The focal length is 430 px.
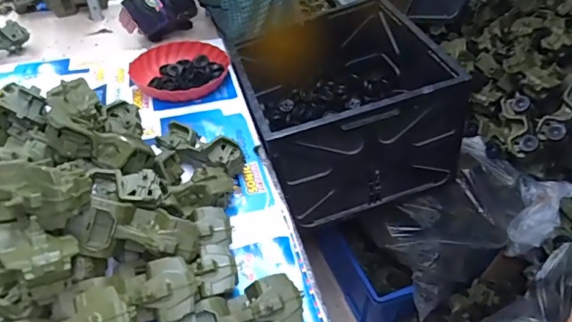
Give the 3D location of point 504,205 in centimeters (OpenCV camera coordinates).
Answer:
(57.3, 11.8, 113.4)

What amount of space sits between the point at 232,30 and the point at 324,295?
89.0cm

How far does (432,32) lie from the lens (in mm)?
1497

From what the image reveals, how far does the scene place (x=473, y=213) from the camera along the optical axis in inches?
44.31

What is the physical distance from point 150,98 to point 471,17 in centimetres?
107.1

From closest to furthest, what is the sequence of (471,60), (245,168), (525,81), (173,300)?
(173,300) → (245,168) → (525,81) → (471,60)

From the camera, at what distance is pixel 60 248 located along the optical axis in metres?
0.48

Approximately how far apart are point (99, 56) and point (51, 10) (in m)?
0.37

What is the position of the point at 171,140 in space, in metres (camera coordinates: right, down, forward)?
(-0.223, -0.040, 0.835)

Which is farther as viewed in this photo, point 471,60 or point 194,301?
point 471,60

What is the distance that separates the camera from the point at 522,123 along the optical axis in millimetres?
1087

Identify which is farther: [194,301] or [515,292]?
[515,292]

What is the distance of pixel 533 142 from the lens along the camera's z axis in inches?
40.93

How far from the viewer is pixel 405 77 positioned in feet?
4.02

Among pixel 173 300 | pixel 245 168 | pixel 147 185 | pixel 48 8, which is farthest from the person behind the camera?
pixel 48 8

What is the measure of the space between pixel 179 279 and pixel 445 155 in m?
0.71

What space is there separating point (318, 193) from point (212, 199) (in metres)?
0.32

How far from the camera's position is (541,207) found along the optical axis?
1.09m

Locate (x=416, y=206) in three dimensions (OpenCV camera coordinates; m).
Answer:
(0.337, 0.118, 1.112)

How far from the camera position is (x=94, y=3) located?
134.4 cm

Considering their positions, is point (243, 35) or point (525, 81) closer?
point (525, 81)

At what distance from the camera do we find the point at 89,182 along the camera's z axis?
0.54 metres

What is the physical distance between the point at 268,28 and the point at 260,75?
138mm
